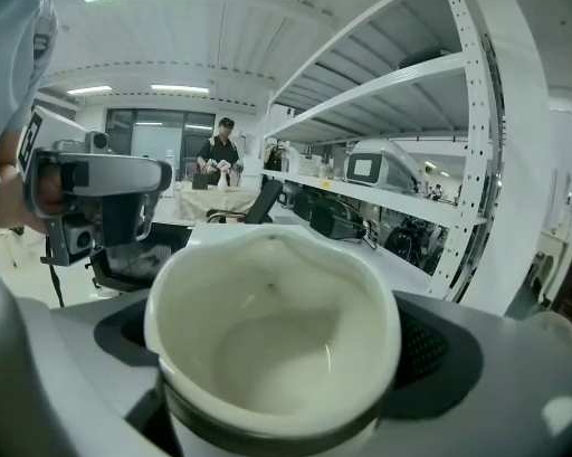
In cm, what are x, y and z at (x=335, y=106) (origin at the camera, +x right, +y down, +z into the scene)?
(25.2, -59.1, 68.9)

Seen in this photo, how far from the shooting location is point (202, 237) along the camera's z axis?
1.028 ft

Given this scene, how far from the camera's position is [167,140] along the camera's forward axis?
3858mm

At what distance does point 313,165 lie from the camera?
5.714ft

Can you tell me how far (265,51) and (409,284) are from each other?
3224mm

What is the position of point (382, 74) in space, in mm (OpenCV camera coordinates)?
(696, -1050, 807)

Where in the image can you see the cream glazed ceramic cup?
(273, 340)

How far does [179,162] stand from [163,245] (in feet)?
16.966

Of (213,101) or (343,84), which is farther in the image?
(213,101)

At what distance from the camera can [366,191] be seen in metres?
0.565

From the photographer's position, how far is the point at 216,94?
11.118 feet

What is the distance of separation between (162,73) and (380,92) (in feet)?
13.088

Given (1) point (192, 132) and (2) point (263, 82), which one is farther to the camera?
(1) point (192, 132)

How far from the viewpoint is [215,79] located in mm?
2563

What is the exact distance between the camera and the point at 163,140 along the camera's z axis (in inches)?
150.42

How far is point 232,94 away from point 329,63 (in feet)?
12.621

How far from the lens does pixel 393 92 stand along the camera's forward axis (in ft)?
1.582
